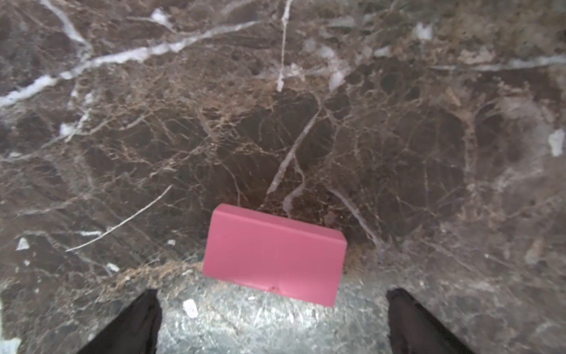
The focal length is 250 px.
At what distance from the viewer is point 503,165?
122mm

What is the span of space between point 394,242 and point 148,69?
144 millimetres

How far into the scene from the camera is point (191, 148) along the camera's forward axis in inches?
4.88

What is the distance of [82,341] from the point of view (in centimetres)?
13.6

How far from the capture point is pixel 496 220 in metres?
0.125

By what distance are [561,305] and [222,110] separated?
0.184 metres

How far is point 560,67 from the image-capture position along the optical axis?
117mm

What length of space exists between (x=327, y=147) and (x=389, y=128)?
3.0 centimetres

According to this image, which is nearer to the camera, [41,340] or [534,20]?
[534,20]

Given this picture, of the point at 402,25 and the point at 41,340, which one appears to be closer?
the point at 402,25

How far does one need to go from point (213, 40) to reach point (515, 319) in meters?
0.192

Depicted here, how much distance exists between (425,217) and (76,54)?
0.189 m

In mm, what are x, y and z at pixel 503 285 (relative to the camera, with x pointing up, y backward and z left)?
(-48, -129, -105)

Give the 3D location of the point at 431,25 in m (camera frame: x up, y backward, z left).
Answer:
(0.065, -0.116, -0.068)

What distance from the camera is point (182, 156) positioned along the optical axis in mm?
124

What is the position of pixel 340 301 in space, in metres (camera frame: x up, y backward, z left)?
(-0.057, -0.131, -0.028)

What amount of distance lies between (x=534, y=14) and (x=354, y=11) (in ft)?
0.263

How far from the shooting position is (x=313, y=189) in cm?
12.5

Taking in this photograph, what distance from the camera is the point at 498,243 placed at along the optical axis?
0.415 feet

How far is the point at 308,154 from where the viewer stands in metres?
0.123
